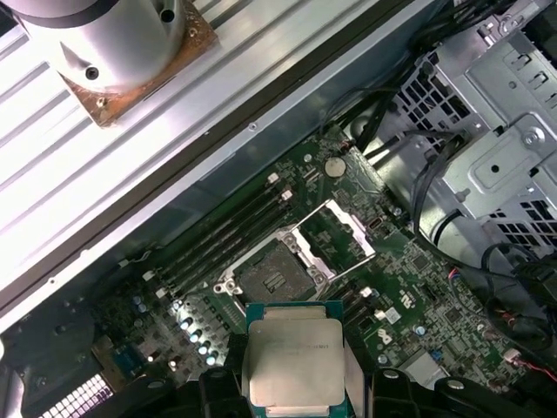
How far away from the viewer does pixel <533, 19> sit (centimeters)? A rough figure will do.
It's about 26 centimeters away.
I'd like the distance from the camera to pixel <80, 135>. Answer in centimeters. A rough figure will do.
I'd estimate 36 centimeters.
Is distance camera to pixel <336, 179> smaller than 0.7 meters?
yep
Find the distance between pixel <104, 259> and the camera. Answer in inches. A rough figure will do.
Looks like 10 inches.
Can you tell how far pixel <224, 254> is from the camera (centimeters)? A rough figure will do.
Estimated at 33 centimeters.
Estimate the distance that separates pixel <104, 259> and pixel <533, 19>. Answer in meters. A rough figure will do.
It comes to 0.37 meters.
